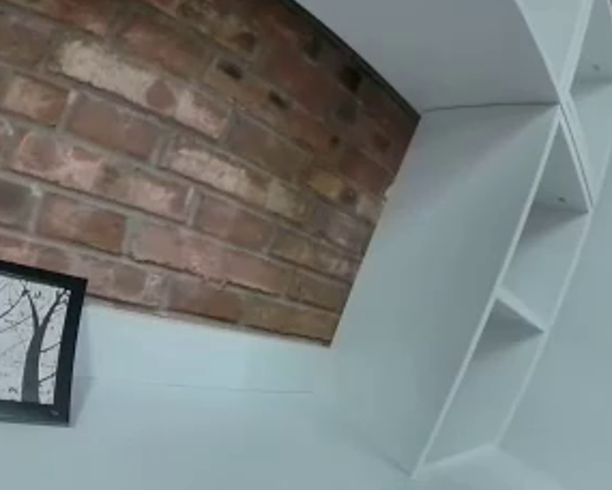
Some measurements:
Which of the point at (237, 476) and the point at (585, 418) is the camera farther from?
point at (585, 418)
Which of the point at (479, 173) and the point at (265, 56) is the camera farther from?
point at (265, 56)
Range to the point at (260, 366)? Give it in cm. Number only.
44.9
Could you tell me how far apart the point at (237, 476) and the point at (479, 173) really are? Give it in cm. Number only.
44.9
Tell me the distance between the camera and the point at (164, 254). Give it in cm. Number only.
44.7
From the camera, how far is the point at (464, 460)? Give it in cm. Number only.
37.9
